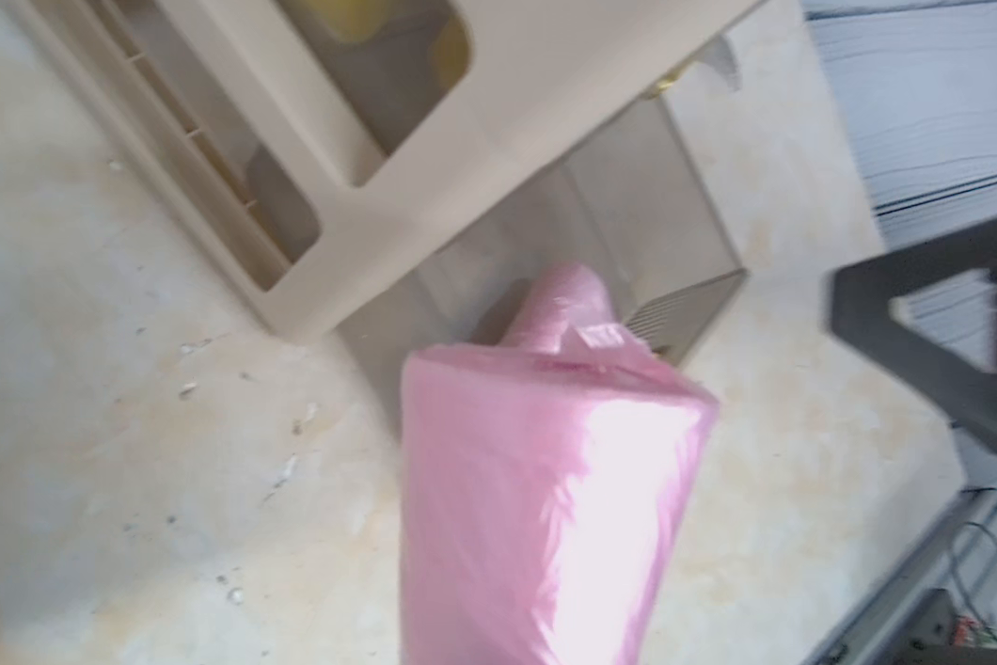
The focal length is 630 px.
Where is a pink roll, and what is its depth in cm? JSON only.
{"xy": [560, 428], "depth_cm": 6.2}
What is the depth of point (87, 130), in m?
0.210
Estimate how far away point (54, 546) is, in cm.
17.7
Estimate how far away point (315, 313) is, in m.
0.204
